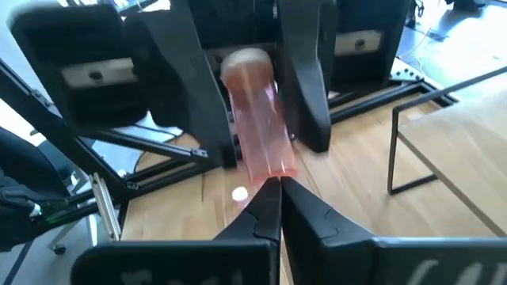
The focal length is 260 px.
how far left right up down to get on the pink-orange medicine bottle at pixel (247, 76)
Report lengths in centimetres. Use signs: + is right and down. -1.6, -4.2
What forward advance puts the fingertips level with the pink-orange medicine bottle at pixel (247, 76), in centimetres? 2.8
